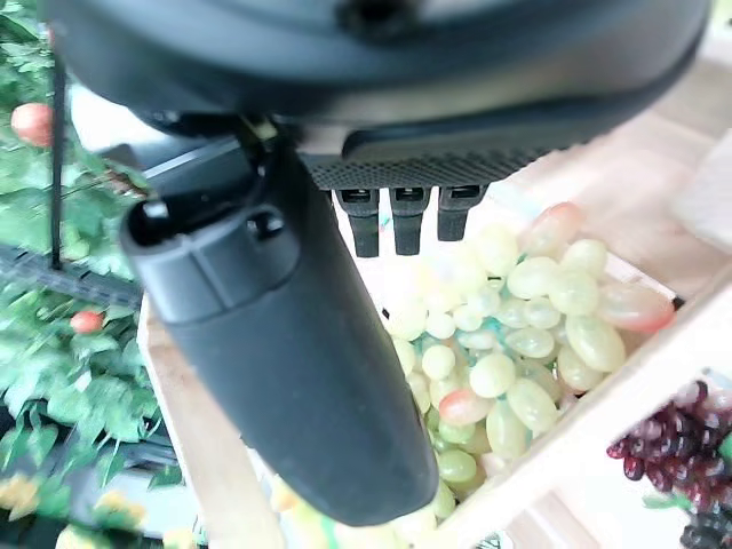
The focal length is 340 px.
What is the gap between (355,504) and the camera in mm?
83

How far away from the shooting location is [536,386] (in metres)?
0.173

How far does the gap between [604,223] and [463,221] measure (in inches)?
3.80

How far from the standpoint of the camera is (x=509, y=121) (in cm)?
5.6

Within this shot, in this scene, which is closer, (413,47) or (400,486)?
(413,47)

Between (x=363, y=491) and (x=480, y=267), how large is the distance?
0.534 feet

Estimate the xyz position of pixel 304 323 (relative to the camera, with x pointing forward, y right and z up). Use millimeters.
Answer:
(61, -11, -7)

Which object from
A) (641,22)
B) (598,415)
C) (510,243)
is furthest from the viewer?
(510,243)

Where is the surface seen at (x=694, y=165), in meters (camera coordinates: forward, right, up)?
(0.176, 0.172, 0.062)

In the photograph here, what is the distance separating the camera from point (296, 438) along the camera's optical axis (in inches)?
2.71

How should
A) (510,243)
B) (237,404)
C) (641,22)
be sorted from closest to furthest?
(641,22) → (237,404) → (510,243)

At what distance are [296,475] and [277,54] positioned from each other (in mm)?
77

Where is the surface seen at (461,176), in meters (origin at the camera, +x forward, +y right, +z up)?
(0.081, 0.023, 0.025)

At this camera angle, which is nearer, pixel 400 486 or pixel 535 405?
pixel 400 486

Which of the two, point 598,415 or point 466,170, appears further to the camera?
point 598,415

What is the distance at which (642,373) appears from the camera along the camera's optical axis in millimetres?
148

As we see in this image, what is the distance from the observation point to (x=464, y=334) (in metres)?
0.227

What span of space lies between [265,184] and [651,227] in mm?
194

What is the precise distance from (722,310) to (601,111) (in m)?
0.139

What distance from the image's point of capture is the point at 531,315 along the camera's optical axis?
0.179m

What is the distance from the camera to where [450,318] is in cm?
21.7

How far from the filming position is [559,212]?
197 millimetres

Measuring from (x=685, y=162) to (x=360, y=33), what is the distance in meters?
0.219
